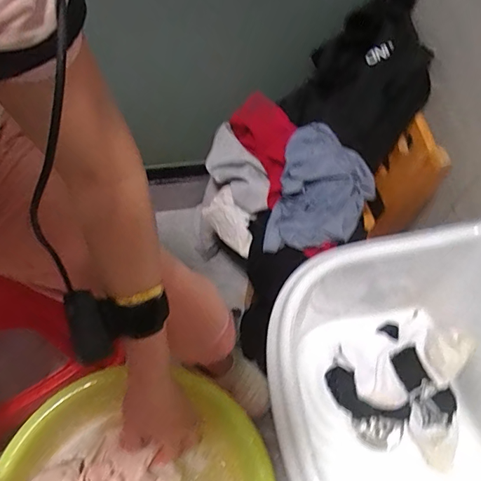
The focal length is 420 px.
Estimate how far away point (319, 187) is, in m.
0.696
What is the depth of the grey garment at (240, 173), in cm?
81.1
